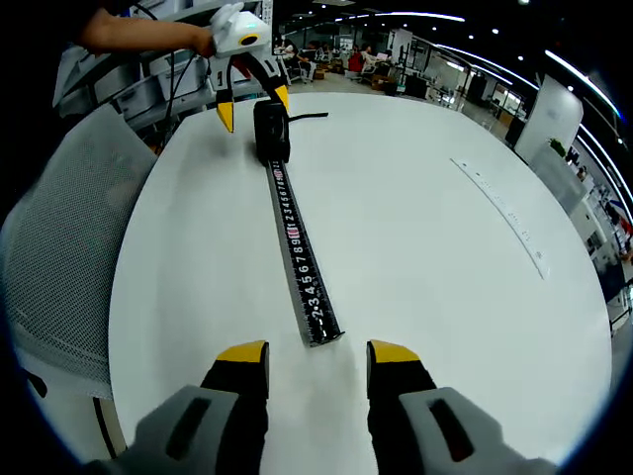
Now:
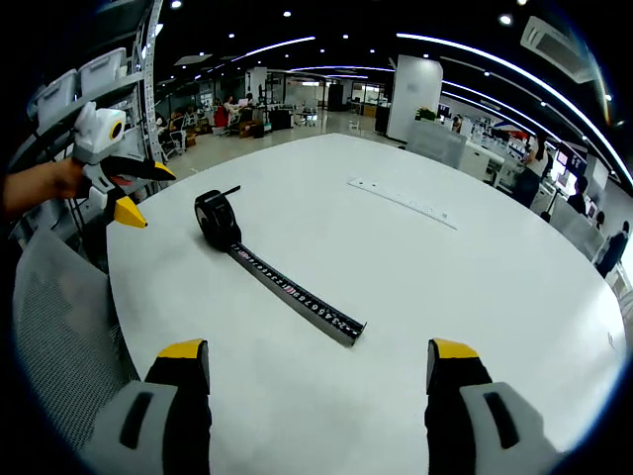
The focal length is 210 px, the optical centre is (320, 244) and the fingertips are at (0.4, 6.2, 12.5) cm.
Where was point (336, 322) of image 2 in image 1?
[313, 304]
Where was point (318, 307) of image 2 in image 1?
[308, 271]
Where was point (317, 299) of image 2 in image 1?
[315, 262]
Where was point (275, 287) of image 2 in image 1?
[280, 222]
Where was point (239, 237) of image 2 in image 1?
[287, 156]
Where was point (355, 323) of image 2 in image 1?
[333, 322]
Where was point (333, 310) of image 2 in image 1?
[322, 287]
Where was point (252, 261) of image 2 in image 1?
[281, 184]
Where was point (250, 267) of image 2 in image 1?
[273, 189]
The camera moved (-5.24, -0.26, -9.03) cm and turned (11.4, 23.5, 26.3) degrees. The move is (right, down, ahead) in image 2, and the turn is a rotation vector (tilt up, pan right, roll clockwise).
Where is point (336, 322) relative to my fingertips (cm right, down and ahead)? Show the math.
Match in image 1: (313, 304)
Lens distortion: small
With the camera's turn undone = (313, 304) rotated by (-11.4, -23.5, -26.3) degrees = (263, 376)
Disparity in x = 263 - 336 = -73 px
Pixels from centre = 263 - 320 = -57 px
Depth = (focal length * move right - pixels from centre * move ahead) / disparity = (210 * (-5.24) - (-57) * (-9.03)) / (-73) = (-1100.4 - 514.71) / (-73) = -1615.11 / (-73) = 22.1 cm
Right of the camera ≈ 1.8 cm
Down from the camera ≈ 8.7 cm
Offset = (right, down, depth) - fingertips = (1.8, 8.7, 22.1) - (0.4, 6.2, 12.5) = (1.4, 2.5, 9.6) cm
Would closing now pinch that exact spot? no
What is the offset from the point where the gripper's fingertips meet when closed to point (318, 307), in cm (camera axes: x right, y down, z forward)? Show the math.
Match in image 1: (308, 271)
Lens distortion: small
With the camera's turn undone = (308, 271) rotated by (-11.4, -23.5, -26.3) degrees = (241, 344)
Disparity in x = 241 - 318 = -77 px
Pixels from centre = 241 - 320 = -79 px
Depth = (focal length * move right - pixels from centre * move ahead) / disparity = (210 * (-5.24) - (-79) * (-9.03)) / (-77) = (-1100.4 - 713.37) / (-77) = -1813.77 / (-77) = 23.6 cm
Right of the camera ≈ -0.2 cm
Down from the camera ≈ 7.3 cm
Offset = (right, down, depth) - fingertips = (-0.2, 7.3, 23.6) - (0.4, 6.2, 12.5) = (-0.6, 1.1, 11.1) cm
Would closing now pinch that exact spot? no
